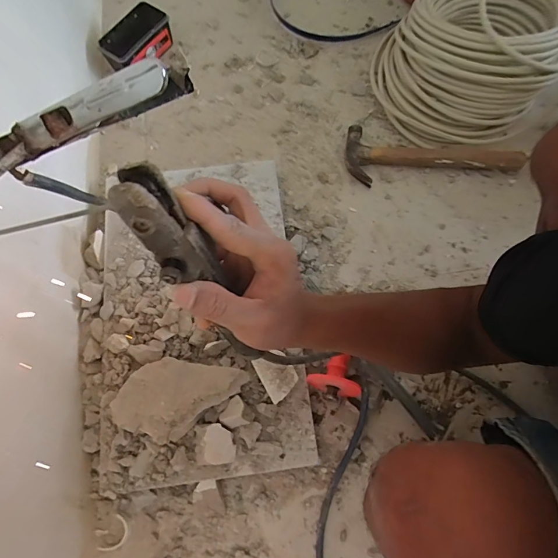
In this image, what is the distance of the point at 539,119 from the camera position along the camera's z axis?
2.289 ft

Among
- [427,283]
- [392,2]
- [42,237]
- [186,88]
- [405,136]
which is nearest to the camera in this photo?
[186,88]

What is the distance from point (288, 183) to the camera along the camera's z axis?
70.6 cm

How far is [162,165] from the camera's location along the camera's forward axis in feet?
2.408

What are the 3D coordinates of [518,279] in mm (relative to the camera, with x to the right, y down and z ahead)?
(210, 1, 341)

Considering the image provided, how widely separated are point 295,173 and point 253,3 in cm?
42.9

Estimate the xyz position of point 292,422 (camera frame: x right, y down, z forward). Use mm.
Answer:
(19, 204, 552)

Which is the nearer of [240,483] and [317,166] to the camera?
[240,483]

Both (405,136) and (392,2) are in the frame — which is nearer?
(405,136)

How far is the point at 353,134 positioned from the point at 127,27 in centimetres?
49.7

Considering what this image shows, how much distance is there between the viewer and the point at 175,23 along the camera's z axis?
2.644 ft

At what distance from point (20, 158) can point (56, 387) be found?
0.336 metres

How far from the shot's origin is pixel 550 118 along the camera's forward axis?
71.1cm

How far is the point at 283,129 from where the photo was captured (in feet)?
2.403

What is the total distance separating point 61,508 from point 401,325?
1.577ft

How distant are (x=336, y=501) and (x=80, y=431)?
375 millimetres

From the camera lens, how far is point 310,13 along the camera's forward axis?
2.661ft

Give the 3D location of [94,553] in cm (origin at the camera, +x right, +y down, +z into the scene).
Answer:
(-25.3, 37.7, 53.3)

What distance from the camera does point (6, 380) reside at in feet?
1.501

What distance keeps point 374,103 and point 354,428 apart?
575 millimetres

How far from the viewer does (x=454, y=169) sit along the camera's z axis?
2.234ft

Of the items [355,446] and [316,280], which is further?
[316,280]

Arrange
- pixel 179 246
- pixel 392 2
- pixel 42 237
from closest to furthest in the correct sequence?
pixel 179 246
pixel 42 237
pixel 392 2
